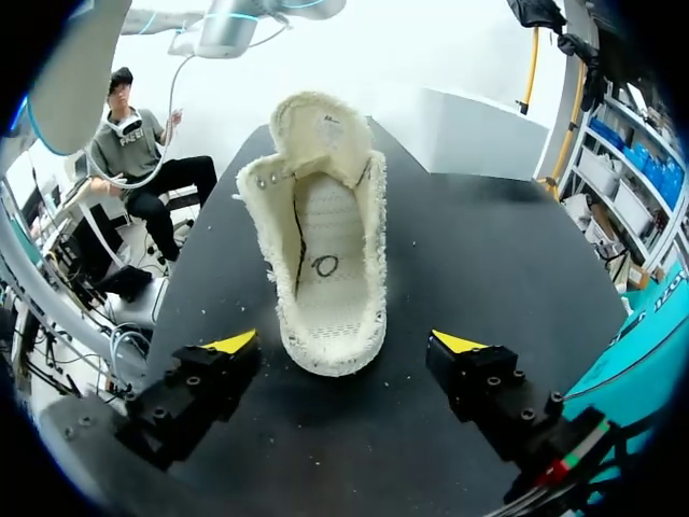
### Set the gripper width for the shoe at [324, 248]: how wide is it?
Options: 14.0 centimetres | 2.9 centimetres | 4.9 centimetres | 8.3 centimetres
8.3 centimetres

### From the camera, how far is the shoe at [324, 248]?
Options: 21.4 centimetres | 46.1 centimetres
21.4 centimetres

